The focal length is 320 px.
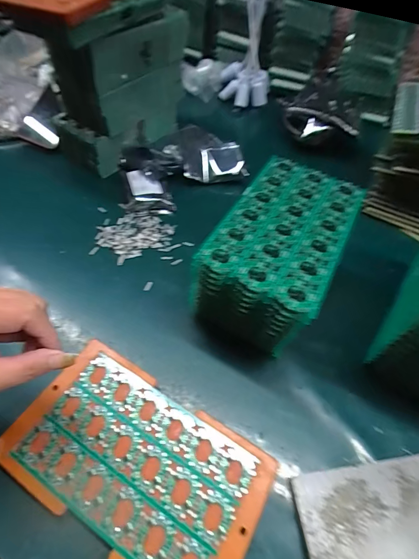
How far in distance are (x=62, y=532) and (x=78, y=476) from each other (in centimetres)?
4.0

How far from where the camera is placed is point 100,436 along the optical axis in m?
0.310

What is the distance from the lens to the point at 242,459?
1.006 feet

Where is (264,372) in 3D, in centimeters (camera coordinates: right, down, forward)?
(6.5, 10.9, 37.7)

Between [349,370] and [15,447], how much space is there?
370mm

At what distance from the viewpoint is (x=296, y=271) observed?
0.300 m

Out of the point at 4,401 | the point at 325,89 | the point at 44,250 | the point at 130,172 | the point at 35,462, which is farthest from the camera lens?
the point at 325,89

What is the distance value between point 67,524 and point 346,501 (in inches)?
9.85

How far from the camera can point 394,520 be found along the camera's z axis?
0.947 feet

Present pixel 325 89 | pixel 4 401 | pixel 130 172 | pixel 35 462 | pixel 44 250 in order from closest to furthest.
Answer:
pixel 35 462
pixel 4 401
pixel 44 250
pixel 130 172
pixel 325 89

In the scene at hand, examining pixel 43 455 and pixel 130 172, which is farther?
pixel 130 172

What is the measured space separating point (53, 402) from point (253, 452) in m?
0.209

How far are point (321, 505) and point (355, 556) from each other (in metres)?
0.040

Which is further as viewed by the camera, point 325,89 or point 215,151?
point 325,89

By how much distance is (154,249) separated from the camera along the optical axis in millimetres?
481

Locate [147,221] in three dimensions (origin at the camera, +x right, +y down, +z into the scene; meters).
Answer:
(-0.101, -0.095, 0.513)

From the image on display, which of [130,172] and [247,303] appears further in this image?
[130,172]

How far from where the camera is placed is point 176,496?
28.6 centimetres

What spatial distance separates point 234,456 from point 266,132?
2.276ft

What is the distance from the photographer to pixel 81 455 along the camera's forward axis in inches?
11.79

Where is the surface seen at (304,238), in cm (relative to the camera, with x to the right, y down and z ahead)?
(9.8, -4.2, 32.7)

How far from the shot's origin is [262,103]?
2.549 feet

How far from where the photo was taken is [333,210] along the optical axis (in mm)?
359
